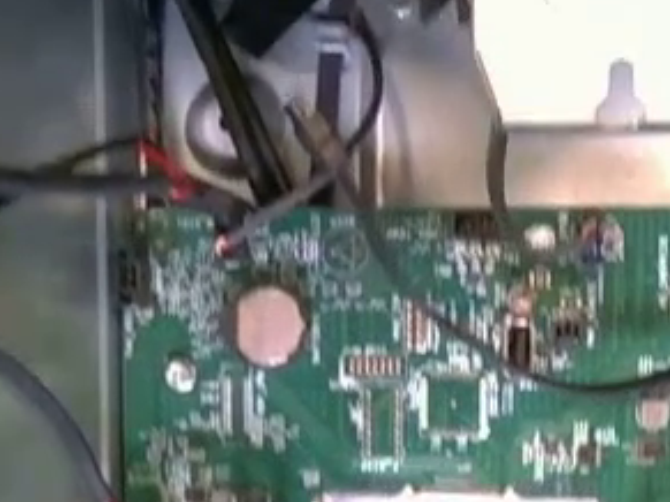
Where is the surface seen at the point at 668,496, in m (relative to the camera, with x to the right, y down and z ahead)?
(0.087, 0.063, 0.225)

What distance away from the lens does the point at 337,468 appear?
0.239 meters

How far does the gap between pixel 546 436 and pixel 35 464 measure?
0.410ft

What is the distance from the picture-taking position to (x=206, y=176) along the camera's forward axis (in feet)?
0.872

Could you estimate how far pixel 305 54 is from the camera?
26.0 cm

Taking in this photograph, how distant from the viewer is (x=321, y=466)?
0.786ft

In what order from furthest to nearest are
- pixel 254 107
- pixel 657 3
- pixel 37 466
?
pixel 254 107 → pixel 37 466 → pixel 657 3

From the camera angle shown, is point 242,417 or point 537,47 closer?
point 537,47

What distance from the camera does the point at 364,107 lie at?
25.5 centimetres

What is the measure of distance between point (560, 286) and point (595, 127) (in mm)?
85

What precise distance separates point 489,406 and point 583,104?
0.345ft

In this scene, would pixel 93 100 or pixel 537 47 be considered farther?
pixel 93 100

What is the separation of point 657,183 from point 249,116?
111 mm

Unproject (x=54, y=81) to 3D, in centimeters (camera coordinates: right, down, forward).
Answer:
(-6.6, -4.0, 22.3)

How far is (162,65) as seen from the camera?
267 mm

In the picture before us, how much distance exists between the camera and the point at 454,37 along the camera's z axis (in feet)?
0.822

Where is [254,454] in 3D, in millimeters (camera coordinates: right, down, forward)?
(-21, 55, 243)

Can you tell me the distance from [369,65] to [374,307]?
0.223ft

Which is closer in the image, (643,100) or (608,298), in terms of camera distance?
(643,100)

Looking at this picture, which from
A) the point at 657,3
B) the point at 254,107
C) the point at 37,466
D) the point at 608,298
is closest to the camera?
the point at 657,3

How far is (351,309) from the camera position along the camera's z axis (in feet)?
0.785

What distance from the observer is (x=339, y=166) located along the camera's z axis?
0.199 m
